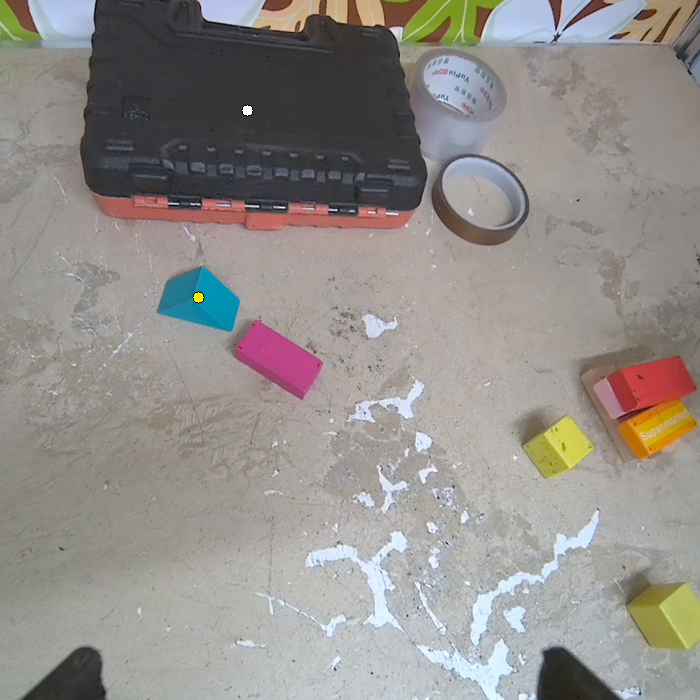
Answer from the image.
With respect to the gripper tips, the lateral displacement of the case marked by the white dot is 5 cm to the left.
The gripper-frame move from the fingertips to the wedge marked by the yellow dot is 8 cm to the left, 0 cm up and 28 cm forward.
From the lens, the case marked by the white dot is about 37 cm away.
